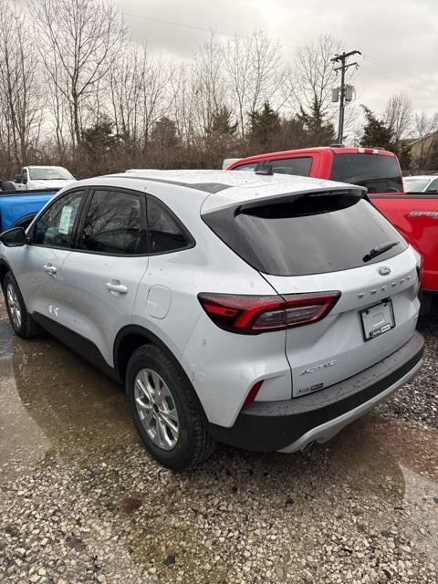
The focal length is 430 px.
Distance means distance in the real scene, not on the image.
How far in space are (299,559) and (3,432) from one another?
2140 mm

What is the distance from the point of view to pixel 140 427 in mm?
2701

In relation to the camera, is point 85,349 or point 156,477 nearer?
point 156,477

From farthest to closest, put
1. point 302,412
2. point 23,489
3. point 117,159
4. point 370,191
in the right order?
point 117,159 → point 370,191 → point 23,489 → point 302,412

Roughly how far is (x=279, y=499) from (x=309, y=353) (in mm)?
930

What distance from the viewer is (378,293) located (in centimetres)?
221

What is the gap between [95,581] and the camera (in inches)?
74.7

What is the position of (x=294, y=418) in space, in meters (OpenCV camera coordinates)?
(0.34, 0.57, 1.94)

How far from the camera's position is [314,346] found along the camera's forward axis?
2.00 m

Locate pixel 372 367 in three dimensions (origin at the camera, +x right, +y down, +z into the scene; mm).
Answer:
(823, 403, 2314)

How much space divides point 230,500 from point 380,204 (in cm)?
313

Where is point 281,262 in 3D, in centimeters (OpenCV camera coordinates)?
(29, -14, 203)

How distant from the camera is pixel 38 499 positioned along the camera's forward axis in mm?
2375

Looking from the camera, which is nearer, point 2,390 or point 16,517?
point 16,517

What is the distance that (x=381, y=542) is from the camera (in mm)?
2062

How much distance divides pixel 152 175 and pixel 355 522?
237 centimetres

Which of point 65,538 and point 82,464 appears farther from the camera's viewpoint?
point 82,464

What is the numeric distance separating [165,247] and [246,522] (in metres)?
1.50

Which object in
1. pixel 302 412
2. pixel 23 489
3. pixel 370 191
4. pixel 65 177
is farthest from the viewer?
pixel 65 177

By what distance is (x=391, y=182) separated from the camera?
5.64m

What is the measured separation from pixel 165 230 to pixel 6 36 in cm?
2794

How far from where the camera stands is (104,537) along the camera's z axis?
212 cm

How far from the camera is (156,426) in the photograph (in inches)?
101
